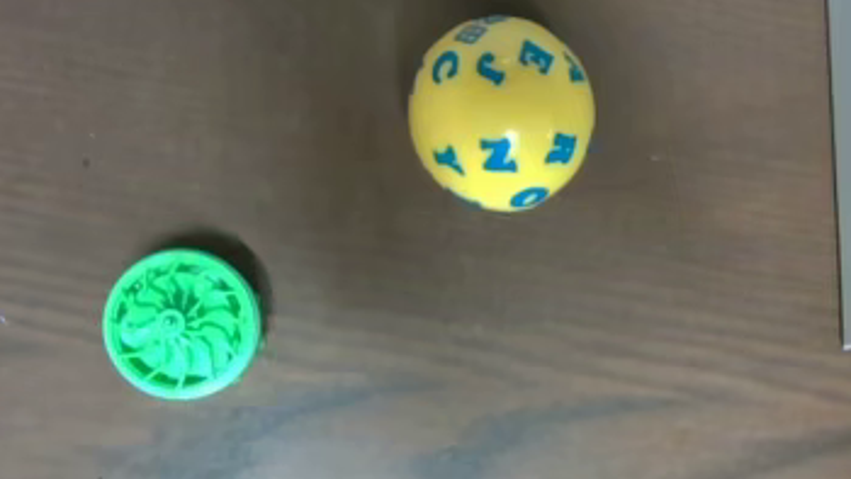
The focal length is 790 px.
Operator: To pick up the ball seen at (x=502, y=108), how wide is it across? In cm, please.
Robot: about 6.1 centimetres
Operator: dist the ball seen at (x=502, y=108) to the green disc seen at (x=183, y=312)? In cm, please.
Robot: about 12.8 centimetres
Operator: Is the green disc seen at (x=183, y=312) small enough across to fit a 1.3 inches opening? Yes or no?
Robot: no
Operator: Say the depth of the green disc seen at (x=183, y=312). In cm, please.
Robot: about 26.9 centimetres
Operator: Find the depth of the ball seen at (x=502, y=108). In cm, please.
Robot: about 25.1 centimetres
